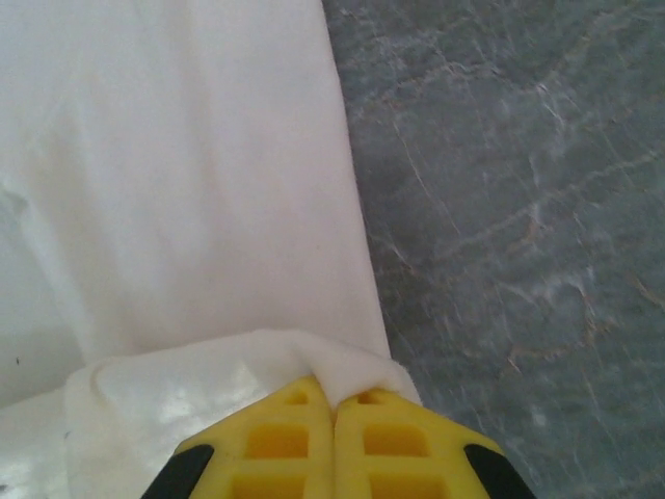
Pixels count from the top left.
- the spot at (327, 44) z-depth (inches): 6
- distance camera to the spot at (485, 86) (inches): 6
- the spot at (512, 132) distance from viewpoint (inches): 6
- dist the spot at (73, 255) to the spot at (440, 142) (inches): 6
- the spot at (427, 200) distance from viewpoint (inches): 6
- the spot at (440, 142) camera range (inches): 6
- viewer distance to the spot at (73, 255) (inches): 6
